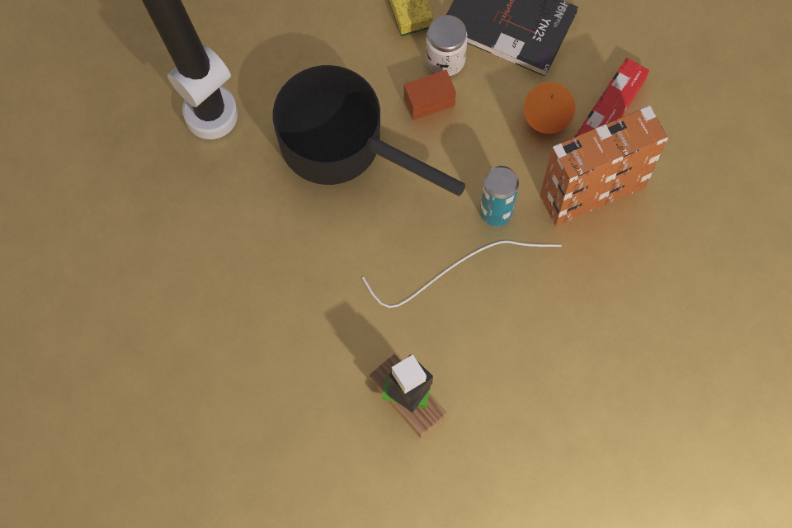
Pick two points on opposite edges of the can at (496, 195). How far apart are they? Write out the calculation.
True size ~ 5.0 cm
Edges: (483, 193), (515, 198)
Size in the image = sqrt((515 - 483)**2 + (198 - 193)**2) = 32 px
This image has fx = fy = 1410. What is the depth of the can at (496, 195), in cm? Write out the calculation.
Distance from the camera = focal length * true size / size in the image = 1410 * 5.0 / 32 = 220.3 cm
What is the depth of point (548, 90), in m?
2.24
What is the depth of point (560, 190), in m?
2.13
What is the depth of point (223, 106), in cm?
227.7
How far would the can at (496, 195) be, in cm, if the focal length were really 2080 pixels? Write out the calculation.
Distance from the camera = focal length * true size / size in the image = 2080 * 5.0 / 32 = 325.0 cm
